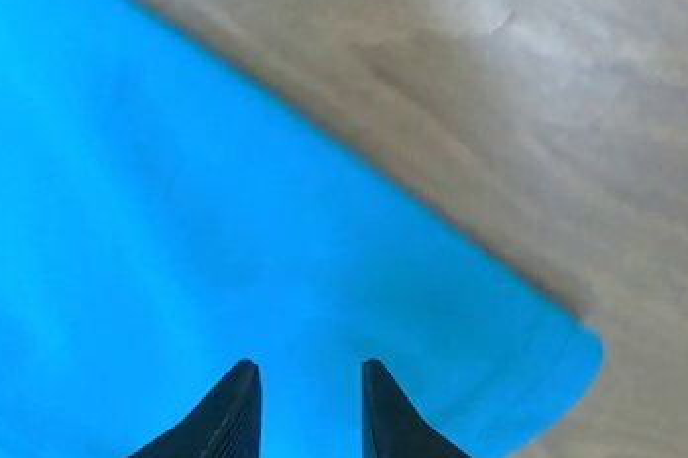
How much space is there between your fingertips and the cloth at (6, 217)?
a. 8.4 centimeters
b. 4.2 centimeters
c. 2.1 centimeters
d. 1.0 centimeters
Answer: a. 8.4 centimeters
